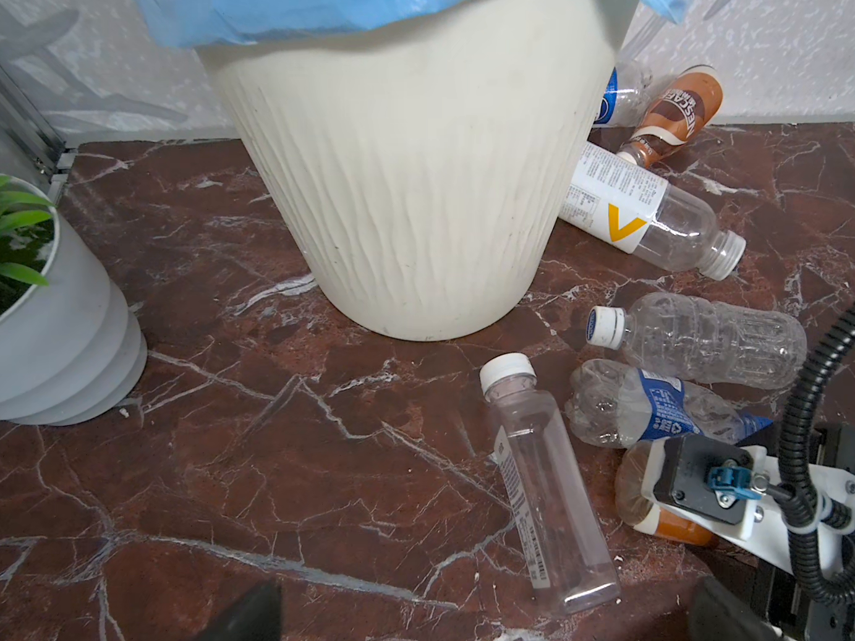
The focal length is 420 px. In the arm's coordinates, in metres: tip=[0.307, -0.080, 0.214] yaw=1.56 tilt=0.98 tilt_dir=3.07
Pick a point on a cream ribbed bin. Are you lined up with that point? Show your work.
Cream ribbed bin: at (407, 192)
Spot straight below the gripper: (453, 616)
Offset right in the image: about -0.033 m
Offset up in the image: about 0.177 m
Image right, in the arm's axes = (cos(yaw), sin(yaw)) = (cos(1.56), sin(1.56)) = (0.011, 1.000)
Image up, in the arm's axes = (-sin(yaw), cos(yaw)) = (-1.000, 0.011)
Move = offset right * image right + offset up * image up = -0.033 * (0.011, 1.000) + 0.177 * (-1.000, 0.011) = (-0.177, -0.031) m
Target = tip + move = (0.307, -0.080) + (-0.177, -0.031) = (0.130, -0.111) m
Length of the move = sqrt((-0.177)^2 + (-0.031)^2) = 0.180 m
Lined up (within 0.02 m)? 0.180 >= 0.02, so no
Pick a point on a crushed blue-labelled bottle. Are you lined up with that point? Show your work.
Crushed blue-labelled bottle: at (645, 405)
Spot straight below the gripper: (453, 616)
Offset right in the image: about 0.132 m
Offset up in the image: about 0.120 m
Image right, in the arm's axes = (cos(yaw), sin(yaw)) = (cos(1.56), sin(1.56)) = (0.011, 1.000)
Image up, in the arm's axes = (-sin(yaw), cos(yaw)) = (-1.000, 0.011)
Move = offset right * image right + offset up * image up = 0.132 * (0.011, 1.000) + 0.120 * (-1.000, 0.011) = (-0.119, 0.133) m
Target = tip + move = (0.307, -0.080) + (-0.119, 0.133) = (0.188, 0.053) m
Length of the move = sqrt((-0.119)^2 + 0.133^2) = 0.178 m
Lined up (within 0.02 m)? 0.178 >= 0.02, so no
